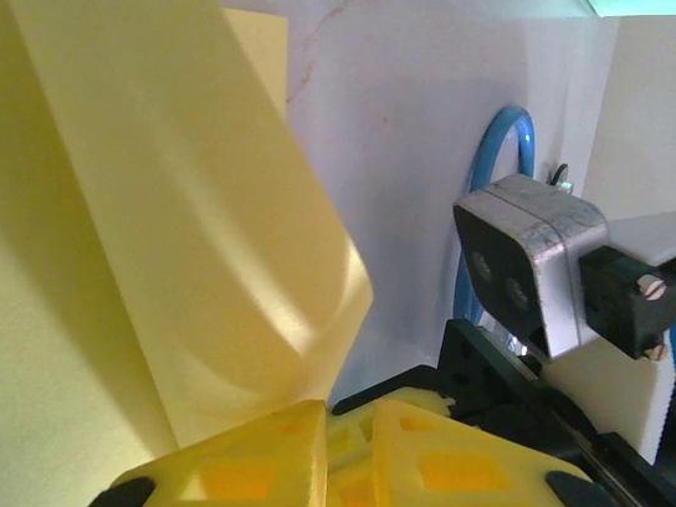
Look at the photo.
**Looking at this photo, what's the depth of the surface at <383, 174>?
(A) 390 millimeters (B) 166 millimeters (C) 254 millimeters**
B

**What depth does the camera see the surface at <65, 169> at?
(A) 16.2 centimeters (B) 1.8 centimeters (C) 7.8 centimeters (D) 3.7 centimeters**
C

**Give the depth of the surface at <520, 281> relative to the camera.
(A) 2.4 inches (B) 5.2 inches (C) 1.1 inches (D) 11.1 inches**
B

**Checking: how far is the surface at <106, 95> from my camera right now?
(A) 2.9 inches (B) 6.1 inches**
A

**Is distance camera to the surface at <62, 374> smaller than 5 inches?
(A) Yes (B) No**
A

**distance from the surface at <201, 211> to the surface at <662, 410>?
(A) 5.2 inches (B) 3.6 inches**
A

